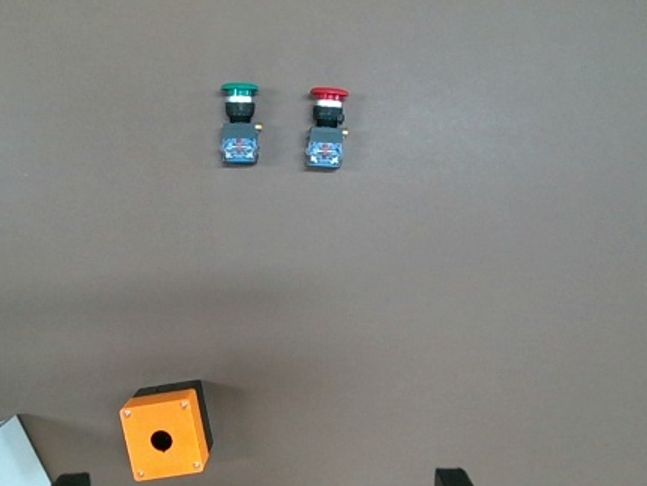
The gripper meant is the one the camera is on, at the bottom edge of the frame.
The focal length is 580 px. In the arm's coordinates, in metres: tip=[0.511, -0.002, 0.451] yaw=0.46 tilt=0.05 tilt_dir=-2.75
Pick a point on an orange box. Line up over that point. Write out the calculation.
Orange box: at (164, 417)
Spot straight below the gripper: (310, 275)
Offset right in the picture ≈ -0.144 m
Offset up in the picture ≈ -0.134 m
Picture right, in the arm's axes = (cos(yaw), sin(yaw)) = (cos(0.46), sin(0.46)) = (0.896, 0.444)
Picture up, in the arm's axes = (-sin(yaw), cos(yaw)) = (-0.444, 0.896)
Move = offset right × picture right + offset up × picture up = -0.144 × (0.896, 0.444) + (-0.134) × (-0.444, 0.896) = (-0.070, -0.184) m
Target = tip + move = (0.511, -0.002) + (-0.070, -0.184) = (0.441, -0.186) m
Length of the move = √((-0.070)² + (-0.184)²) = 0.197 m
Already lined up (within 0.02 m)? 0.197 ≥ 0.02, so no
